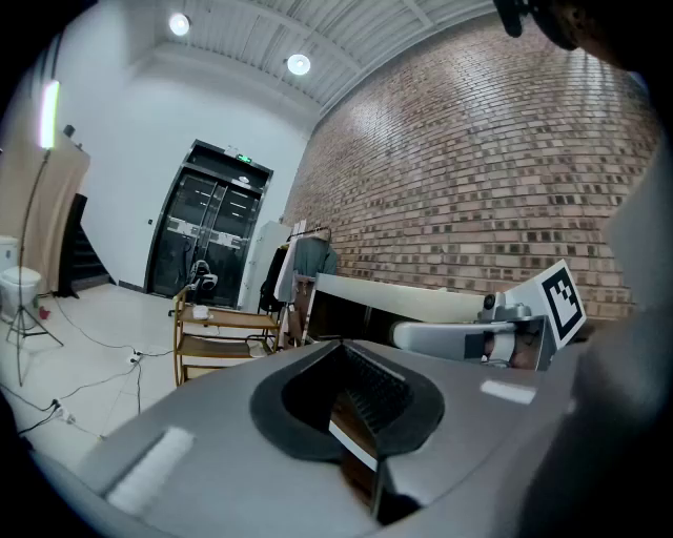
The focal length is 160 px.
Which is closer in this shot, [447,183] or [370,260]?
[447,183]

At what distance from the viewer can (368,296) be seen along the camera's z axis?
48.8 cm

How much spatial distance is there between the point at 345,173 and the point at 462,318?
76.65 inches

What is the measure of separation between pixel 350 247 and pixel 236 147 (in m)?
3.65

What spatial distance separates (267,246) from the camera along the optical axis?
252.9 centimetres

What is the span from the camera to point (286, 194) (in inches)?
142.63

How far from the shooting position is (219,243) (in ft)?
9.53

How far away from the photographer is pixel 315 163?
2721 millimetres

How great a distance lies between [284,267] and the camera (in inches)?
48.38

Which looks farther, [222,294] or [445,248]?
[222,294]

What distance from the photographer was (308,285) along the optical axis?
32.31 inches

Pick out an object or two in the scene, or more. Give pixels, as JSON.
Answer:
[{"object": "cart", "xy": [216, 337]}]

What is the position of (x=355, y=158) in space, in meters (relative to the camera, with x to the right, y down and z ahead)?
(0.223, -1.292, 1.680)

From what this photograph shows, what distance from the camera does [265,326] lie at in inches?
40.22

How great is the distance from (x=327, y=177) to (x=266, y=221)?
1.94 meters

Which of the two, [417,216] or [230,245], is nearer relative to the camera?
[417,216]

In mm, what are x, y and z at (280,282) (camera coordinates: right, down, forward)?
(-443, 127, 1188)

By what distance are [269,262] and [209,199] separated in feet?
6.80
